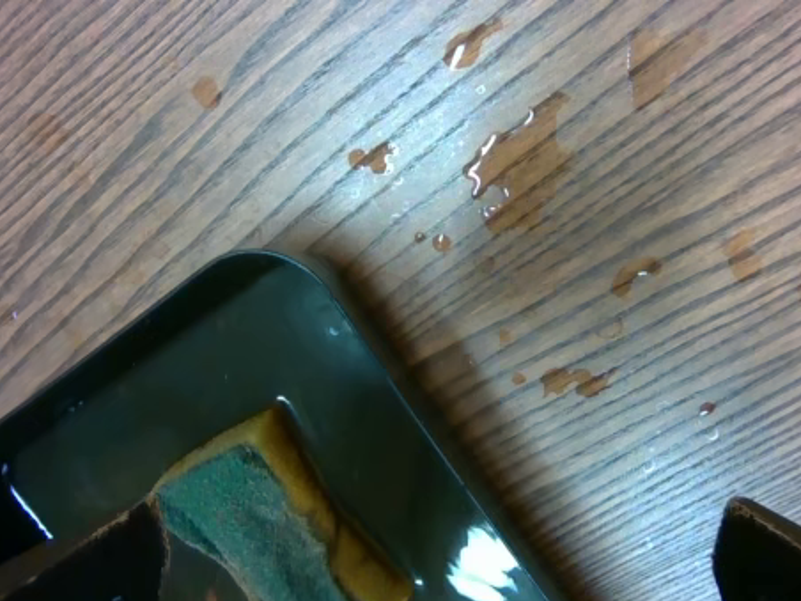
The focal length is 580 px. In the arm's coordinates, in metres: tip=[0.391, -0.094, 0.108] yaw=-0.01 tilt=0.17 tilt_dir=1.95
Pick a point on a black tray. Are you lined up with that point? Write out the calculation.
Black tray: at (256, 339)
Spot straight below the gripper: (460, 329)
Offset right in the image ≈ -0.075 m
Offset up in the image ≈ -0.006 m
Image right, in the arm's axes = (cos(yaw), sin(yaw)) = (cos(-0.01), sin(-0.01)) = (1.000, -0.010)
Image up, in the arm's axes = (-sin(yaw), cos(yaw)) = (0.010, 1.000)
Move = offset right × image right + offset up × image up = -0.075 × (1.000, -0.010) + (-0.006) × (0.010, 1.000) = (-0.075, -0.005) m
Target = tip + move = (0.391, -0.094) + (-0.075, -0.005) = (0.316, -0.099) m
Length of the move = √((-0.075)² + (-0.005)²) = 0.075 m
Lined up (within 0.02 m)? 0.075 ≥ 0.02, so no
